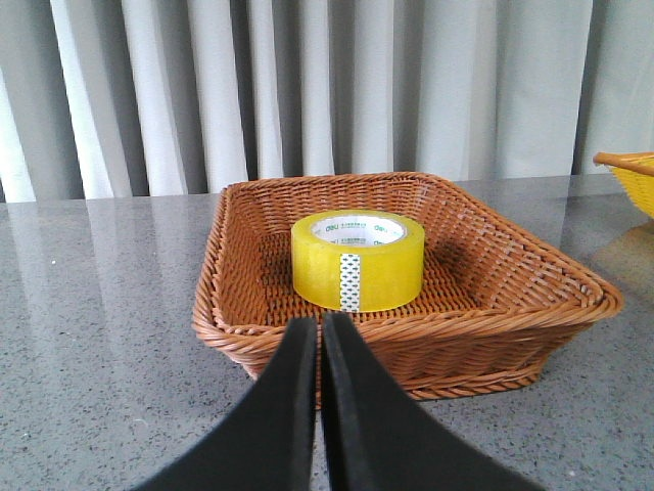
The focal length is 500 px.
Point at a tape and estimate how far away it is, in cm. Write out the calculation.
Location: (358, 258)
Edges: (292, 260), (422, 260)
Span in pixels = 422 - 292 = 130 px
True span ≈ 10.2 cm
Distance from the camera = focal length × true span / span in pixels = 500 × 10.2 / 130 = 39.2 cm
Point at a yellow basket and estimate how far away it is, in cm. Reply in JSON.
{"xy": [632, 169], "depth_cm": 56.8}
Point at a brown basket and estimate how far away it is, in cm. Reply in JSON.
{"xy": [503, 299], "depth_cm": 37.1}
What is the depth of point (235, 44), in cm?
70.5
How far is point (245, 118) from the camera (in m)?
0.746
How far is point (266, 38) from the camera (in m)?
0.686
